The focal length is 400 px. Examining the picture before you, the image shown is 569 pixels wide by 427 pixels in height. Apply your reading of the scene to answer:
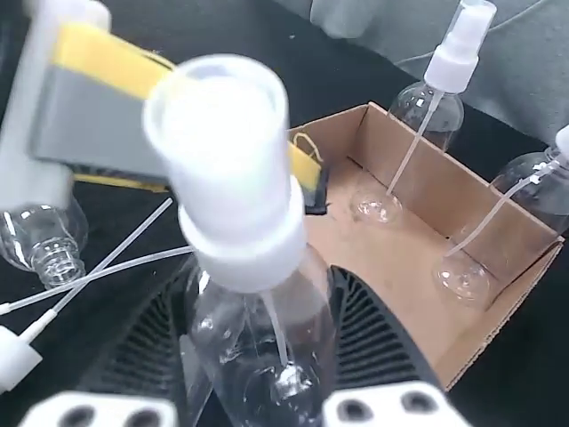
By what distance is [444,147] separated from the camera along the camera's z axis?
0.815 feet

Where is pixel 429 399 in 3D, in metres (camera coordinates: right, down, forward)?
(0.028, 0.036, 0.076)

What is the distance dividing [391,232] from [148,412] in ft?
0.742

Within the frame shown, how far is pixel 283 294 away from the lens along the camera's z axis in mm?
97

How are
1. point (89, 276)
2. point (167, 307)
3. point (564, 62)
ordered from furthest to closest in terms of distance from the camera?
point (564, 62)
point (89, 276)
point (167, 307)

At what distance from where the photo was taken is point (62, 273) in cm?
19.2

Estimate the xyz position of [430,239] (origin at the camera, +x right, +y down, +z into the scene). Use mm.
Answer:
(104, 21, 277)

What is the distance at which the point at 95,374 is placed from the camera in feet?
0.276

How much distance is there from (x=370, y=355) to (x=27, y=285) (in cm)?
17.9

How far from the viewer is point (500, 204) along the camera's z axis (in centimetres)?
23.2

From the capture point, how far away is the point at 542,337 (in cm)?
23.8

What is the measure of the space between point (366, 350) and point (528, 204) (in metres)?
0.162

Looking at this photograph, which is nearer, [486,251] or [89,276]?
[89,276]

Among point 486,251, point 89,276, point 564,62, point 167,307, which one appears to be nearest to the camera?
point 167,307

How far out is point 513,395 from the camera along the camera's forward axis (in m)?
0.210

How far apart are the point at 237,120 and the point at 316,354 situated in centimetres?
7.2

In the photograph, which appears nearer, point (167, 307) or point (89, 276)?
point (167, 307)

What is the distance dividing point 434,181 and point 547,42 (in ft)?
0.695

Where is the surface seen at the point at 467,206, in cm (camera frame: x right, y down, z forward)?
(11.9, -0.1, 25.8)

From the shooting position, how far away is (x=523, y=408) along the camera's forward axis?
0.206 metres

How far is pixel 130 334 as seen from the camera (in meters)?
0.095

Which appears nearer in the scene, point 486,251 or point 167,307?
point 167,307

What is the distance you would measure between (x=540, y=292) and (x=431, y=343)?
0.094 m
